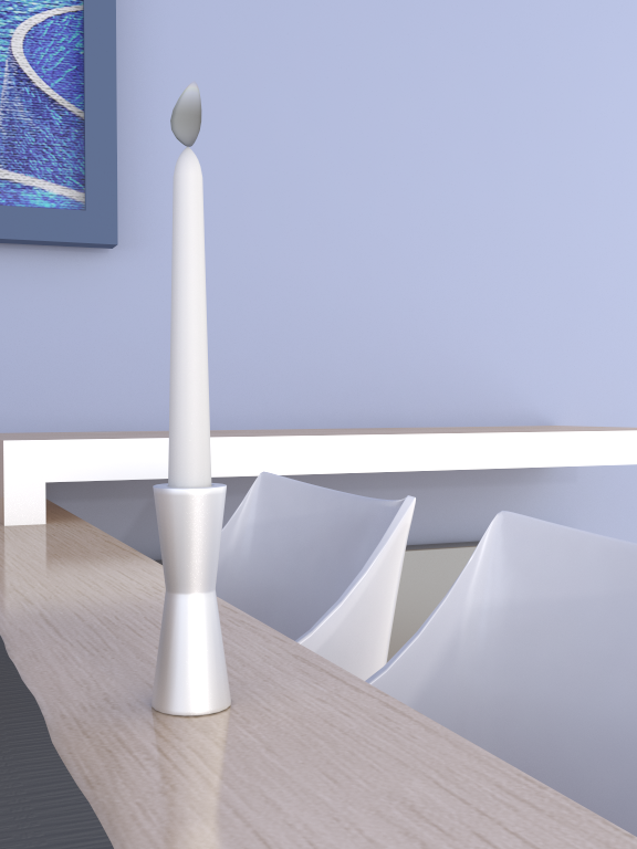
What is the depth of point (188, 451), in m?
0.526
